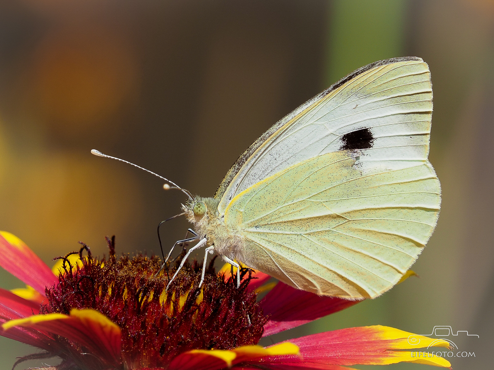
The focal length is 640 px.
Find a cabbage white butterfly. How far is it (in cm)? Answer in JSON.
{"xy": [333, 188], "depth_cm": 7.9}
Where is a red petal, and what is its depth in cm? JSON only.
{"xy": [80, 331], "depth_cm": 6.0}
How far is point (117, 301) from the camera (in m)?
0.067
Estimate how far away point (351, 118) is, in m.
0.080
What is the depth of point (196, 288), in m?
0.070
